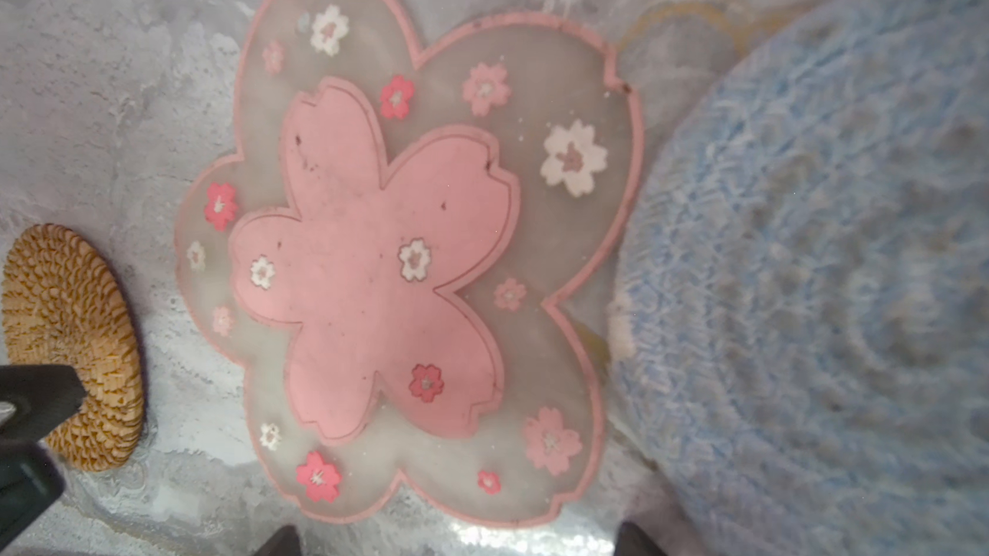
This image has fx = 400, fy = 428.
Input: The rattan disc at <68, 323>, left or right of the fingertips, and how much? Round it.
Output: The horizontal offset in the image from the tool tip to the rattan disc at <68, 323> is 7 in to the left.
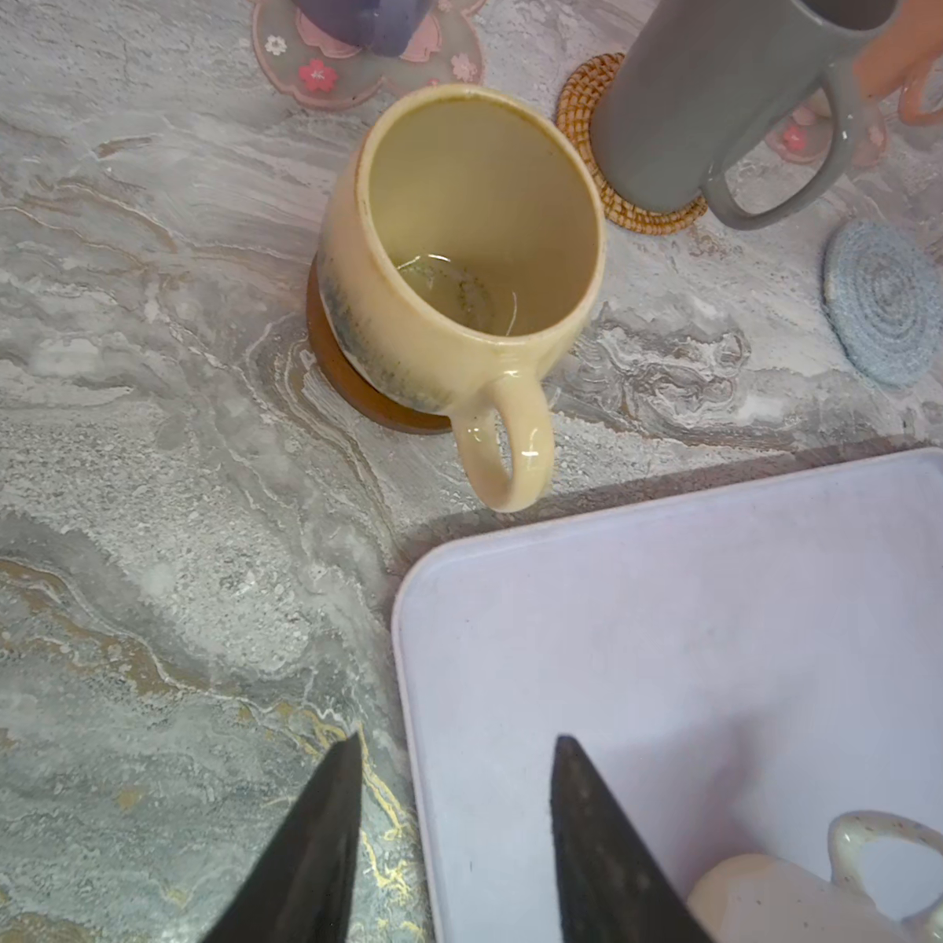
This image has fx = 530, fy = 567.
Input: The grey-blue coaster at <884, 302>, left or right of the fingertips, and how much? Round it.
Output: The horizontal offset in the image from the tool tip to the grey-blue coaster at <884, 302> is 11 in to the right.
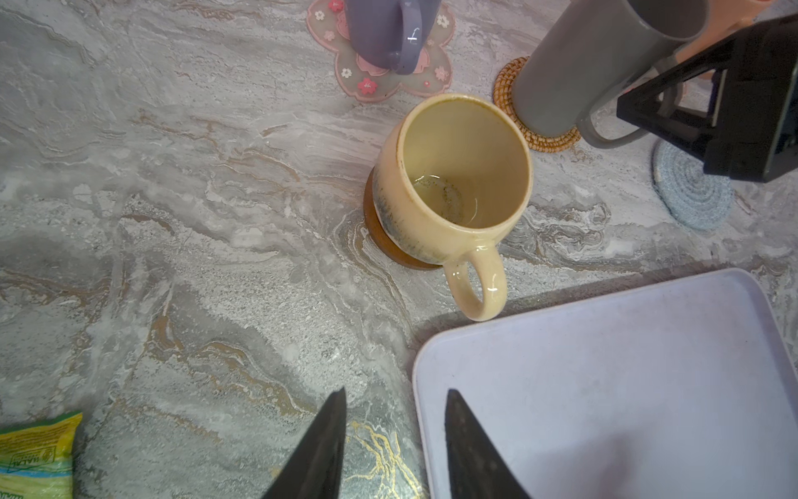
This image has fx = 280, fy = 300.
Input: The grey-blue coaster at <696, 194>, left or right of the fingertips, and how much? Round it.
Output: The horizontal offset in the image from the tool tip to the grey-blue coaster at <696, 194> is 13 in to the right.
